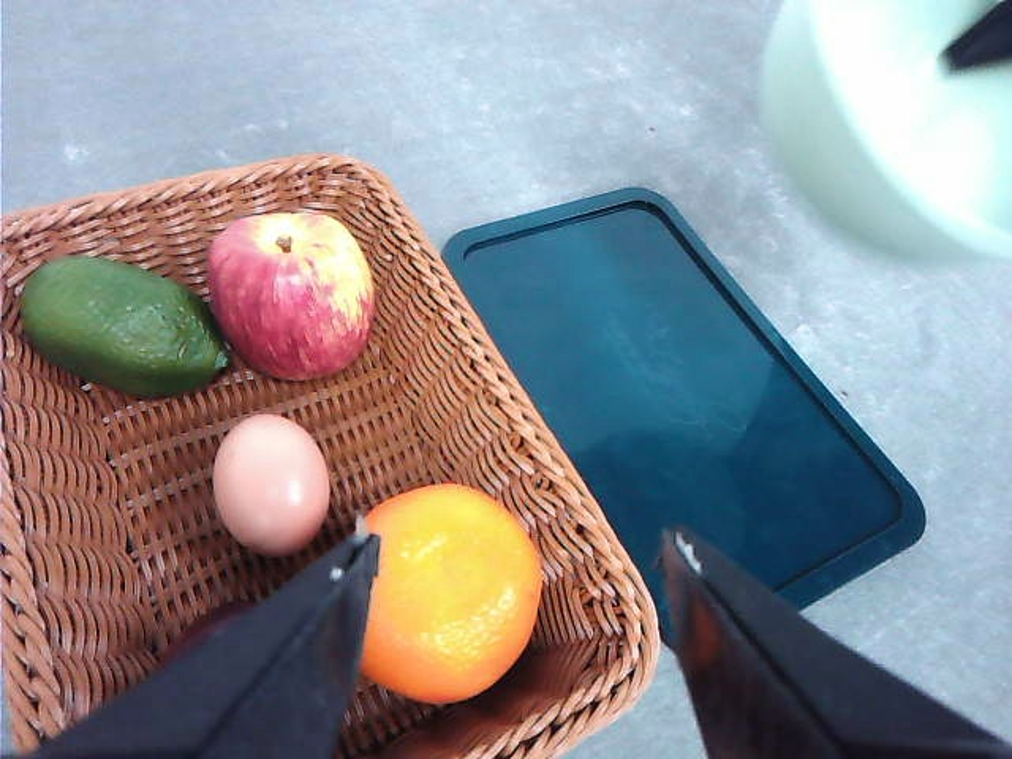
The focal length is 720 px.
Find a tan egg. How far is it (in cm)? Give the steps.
Location: (272, 483)
Opposite edges: (271, 415), (271, 554)
Span in the image = 554 - 415 = 139 px
Actual span ~ 5.7 cm
Depth = focal length * actual span / span in the image = 720 * 5.7 / 139 = 29.5 cm
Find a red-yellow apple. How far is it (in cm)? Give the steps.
Location: (290, 280)
Opposite edges: (287, 214), (295, 379)
Span in the image = sqrt((295 - 287)**2 + (379 - 214)**2) = 165 px
Actual span ~ 7.4 cm
Depth = focal length * actual span / span in the image = 720 * 7.4 / 165 = 32.3 cm
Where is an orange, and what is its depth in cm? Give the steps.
Location: (459, 581)
Opposite edges: (449, 701), (456, 486)
Span in the image = sqrt((456 - 449)**2 + (701 - 486)**2) = 215 px
Actual span ~ 7.4 cm
Depth = focal length * actual span / span in the image = 720 * 7.4 / 215 = 24.8 cm
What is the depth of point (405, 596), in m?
0.25
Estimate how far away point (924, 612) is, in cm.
35.1
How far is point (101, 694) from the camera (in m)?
0.24
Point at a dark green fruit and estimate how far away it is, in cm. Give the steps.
Location: (114, 323)
Opposite edges: (107, 384), (143, 270)
Span in the image = sqrt((143 - 107)**2 + (384 - 270)**2) = 120 px
Actual span ~ 5.1 cm
Depth = focal length * actual span / span in the image = 720 * 5.1 / 120 = 30.6 cm
